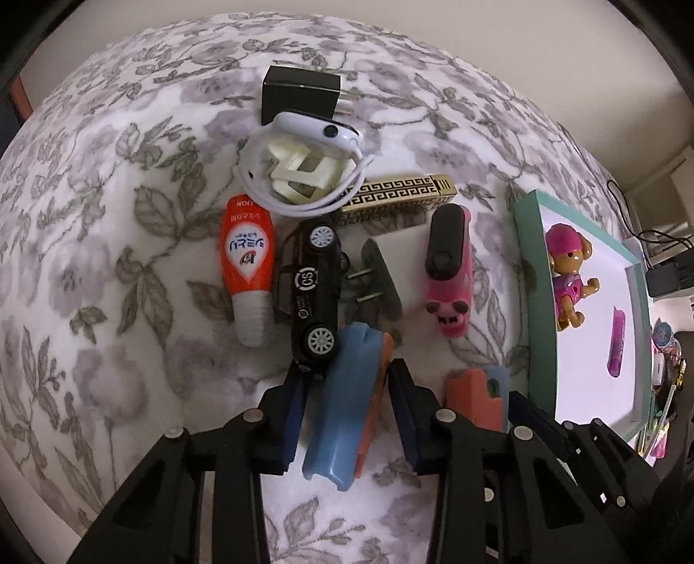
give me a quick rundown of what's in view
A black gripper is over a floral cloth with a cluster of small items on it, including a black toy car, a red and white tube, plug adapters, a coiled white cable and a blue and orange piece between the jaws. To the right is a white tray with a teal rim holding a small toy figure and a pink item. More clutter and some dark cables are at the right edge.
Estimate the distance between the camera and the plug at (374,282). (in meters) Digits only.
0.14
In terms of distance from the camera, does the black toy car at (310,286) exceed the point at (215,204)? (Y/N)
N
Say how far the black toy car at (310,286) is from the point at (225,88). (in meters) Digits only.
0.21
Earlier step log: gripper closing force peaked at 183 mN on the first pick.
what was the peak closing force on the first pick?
It peaked at 183 mN.
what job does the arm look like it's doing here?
It looks like it's picking small items from the pile on the cloth, probably to sort them into the tray.
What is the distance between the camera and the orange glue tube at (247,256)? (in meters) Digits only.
0.11
